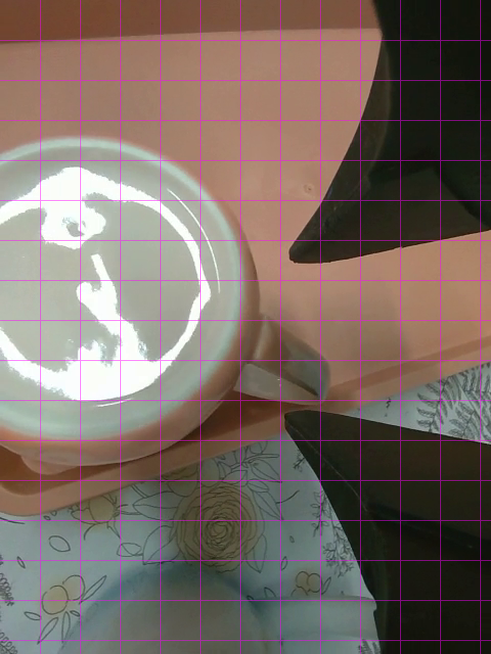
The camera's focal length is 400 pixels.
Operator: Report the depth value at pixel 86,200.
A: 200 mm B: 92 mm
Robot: B: 92 mm
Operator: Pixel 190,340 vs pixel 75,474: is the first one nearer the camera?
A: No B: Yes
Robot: B: Yes
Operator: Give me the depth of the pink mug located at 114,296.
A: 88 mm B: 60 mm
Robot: A: 88 mm
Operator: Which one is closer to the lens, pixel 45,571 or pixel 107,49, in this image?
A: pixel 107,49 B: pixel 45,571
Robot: B: pixel 45,571
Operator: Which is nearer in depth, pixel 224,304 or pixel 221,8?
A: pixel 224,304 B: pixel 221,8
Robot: A: pixel 224,304
